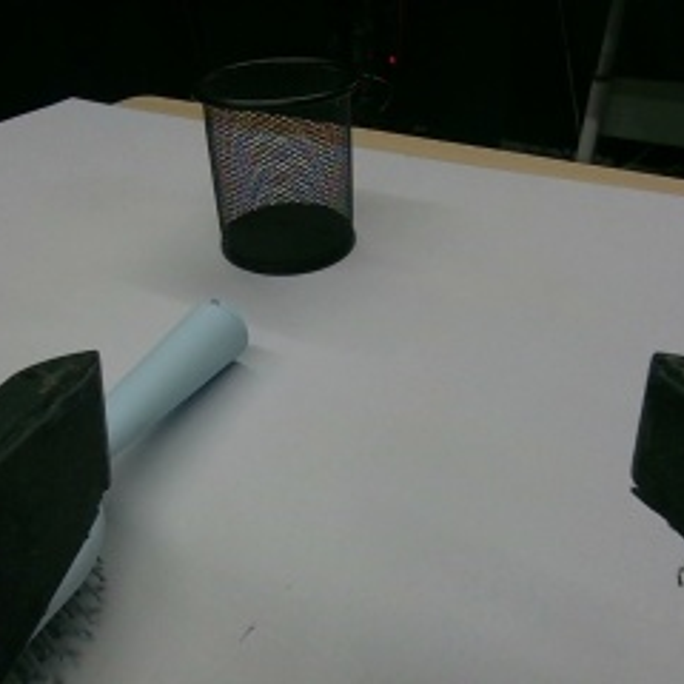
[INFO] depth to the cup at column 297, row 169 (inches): 13
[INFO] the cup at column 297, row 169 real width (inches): 3
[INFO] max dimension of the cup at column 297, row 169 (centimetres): 12
